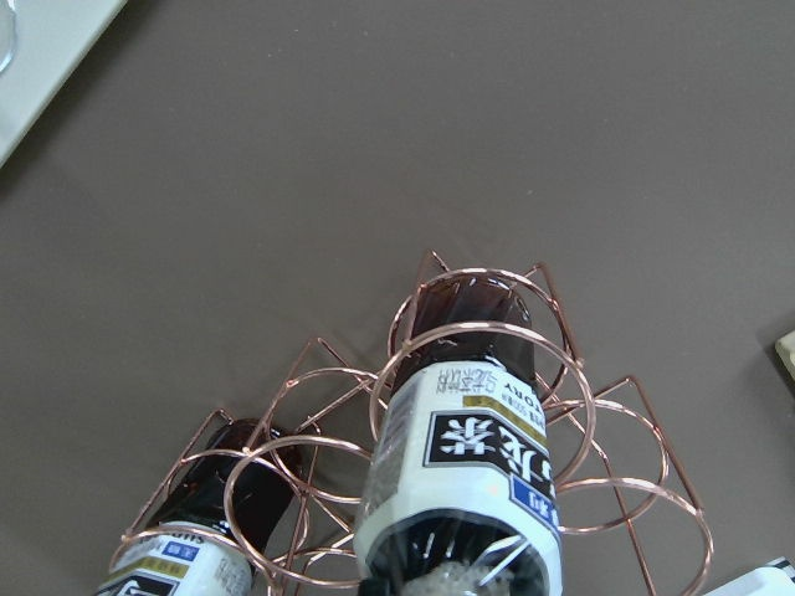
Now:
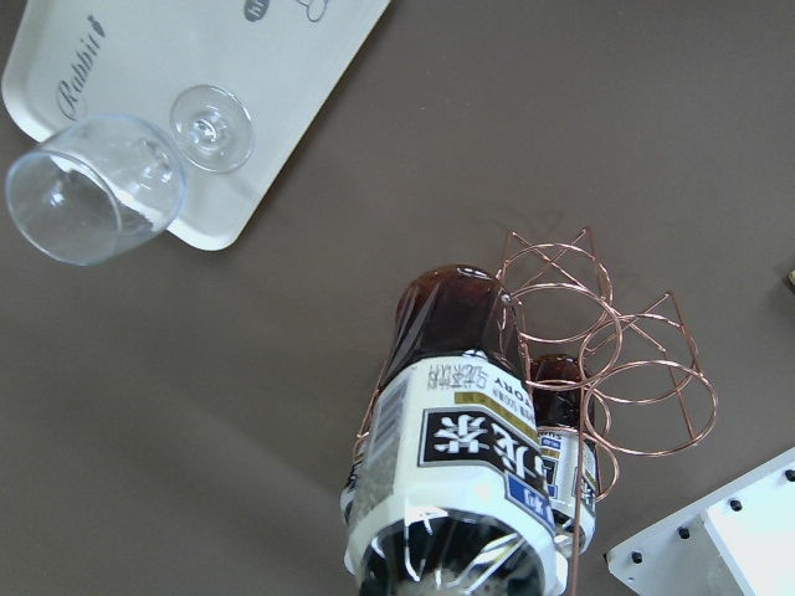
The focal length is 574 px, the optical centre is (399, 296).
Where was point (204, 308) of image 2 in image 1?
out of view
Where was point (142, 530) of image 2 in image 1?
out of view
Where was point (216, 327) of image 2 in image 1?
out of view
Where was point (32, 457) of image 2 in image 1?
out of view
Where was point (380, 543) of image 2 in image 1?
moved
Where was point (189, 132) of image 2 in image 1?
out of view
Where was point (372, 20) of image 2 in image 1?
out of view
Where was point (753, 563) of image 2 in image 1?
out of view
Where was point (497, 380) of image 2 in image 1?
moved
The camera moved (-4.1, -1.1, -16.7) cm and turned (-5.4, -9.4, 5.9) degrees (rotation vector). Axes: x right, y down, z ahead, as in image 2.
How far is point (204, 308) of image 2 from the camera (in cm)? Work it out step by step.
Same point in image 1: out of view, so can't triangulate
Depth: about 56.1 cm
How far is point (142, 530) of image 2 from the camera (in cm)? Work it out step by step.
Same point in image 1: out of view, so can't triangulate
Depth: about 73.1 cm
